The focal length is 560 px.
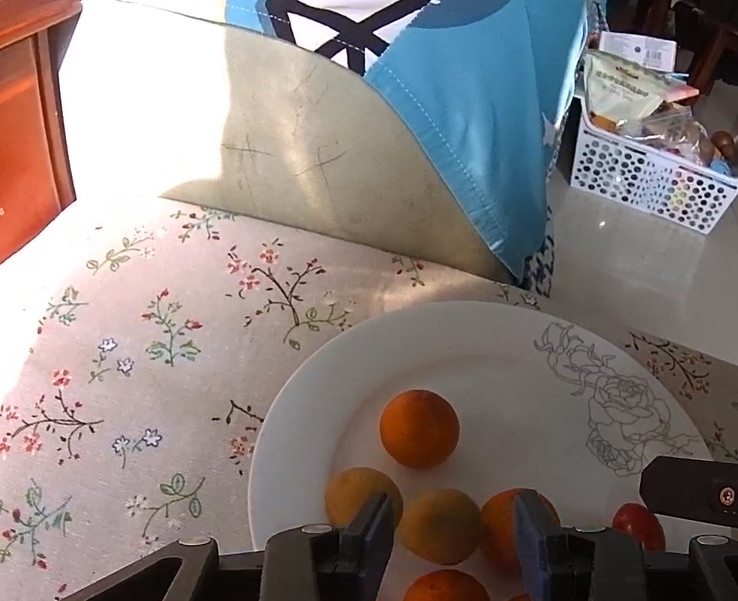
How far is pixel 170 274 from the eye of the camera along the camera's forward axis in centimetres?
30.6

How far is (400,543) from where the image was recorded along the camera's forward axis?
19.7 cm

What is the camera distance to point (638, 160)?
1035 millimetres

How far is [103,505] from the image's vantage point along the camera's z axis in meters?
0.206

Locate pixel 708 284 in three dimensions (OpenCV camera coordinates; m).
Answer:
(0.662, -0.047, 0.960)

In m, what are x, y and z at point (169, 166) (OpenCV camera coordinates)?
(-0.131, -0.089, 0.343)

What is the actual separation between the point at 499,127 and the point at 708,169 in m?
0.971

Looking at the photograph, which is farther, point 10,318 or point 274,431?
point 10,318

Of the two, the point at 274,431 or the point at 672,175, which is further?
the point at 672,175

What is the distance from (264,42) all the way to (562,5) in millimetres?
150

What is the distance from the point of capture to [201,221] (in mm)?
332

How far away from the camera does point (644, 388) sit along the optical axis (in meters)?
0.249

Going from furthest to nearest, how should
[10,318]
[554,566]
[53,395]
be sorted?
[10,318], [53,395], [554,566]

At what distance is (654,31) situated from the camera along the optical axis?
6.719ft

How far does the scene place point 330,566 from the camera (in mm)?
98

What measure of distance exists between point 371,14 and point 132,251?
0.627ft

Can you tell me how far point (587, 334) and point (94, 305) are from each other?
0.267 m

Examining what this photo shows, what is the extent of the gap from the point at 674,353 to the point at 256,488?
238 millimetres

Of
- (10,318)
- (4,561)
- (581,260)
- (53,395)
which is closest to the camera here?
(4,561)

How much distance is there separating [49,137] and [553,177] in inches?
41.93

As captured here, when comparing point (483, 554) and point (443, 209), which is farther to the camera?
point (443, 209)

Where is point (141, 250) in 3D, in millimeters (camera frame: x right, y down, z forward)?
(-138, -33, 320)

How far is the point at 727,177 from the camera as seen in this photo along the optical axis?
963 mm
